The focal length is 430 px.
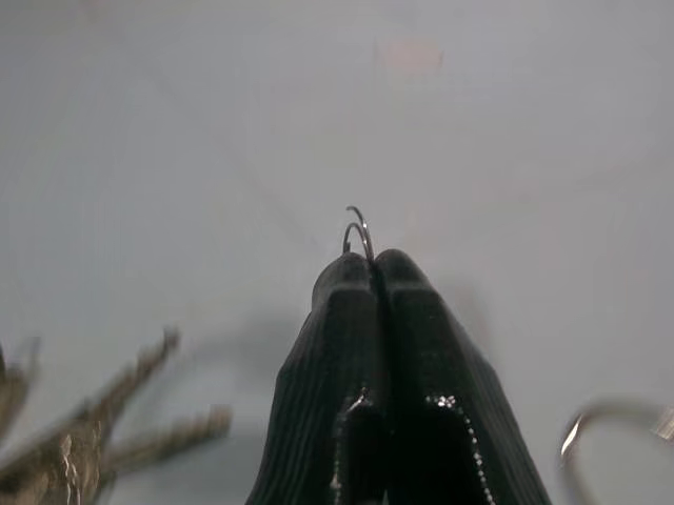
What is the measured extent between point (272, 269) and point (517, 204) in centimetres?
9.8

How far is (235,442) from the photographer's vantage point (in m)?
0.100

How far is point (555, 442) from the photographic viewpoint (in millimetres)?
100

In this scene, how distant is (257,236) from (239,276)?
0.019 meters

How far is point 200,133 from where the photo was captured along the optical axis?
0.200m

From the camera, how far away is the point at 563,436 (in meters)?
0.101

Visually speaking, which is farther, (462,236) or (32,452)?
(462,236)

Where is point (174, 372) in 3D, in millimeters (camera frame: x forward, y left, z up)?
(113, 44, -33)

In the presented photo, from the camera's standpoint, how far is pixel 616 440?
0.330 feet

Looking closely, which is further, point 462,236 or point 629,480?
point 462,236

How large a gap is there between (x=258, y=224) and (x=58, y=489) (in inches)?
3.67

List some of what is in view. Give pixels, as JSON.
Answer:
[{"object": "thin key ring", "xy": [358, 228]}]

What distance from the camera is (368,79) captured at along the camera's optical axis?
0.243 metres

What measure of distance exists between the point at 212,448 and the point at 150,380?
2.6 centimetres

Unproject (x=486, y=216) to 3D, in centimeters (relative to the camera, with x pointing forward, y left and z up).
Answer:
(15.9, -5.5, 1.2)

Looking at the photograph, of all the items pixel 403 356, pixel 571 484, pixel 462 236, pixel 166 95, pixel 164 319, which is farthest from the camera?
pixel 166 95

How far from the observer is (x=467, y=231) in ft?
0.499

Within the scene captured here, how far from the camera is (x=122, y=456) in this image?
0.323ft
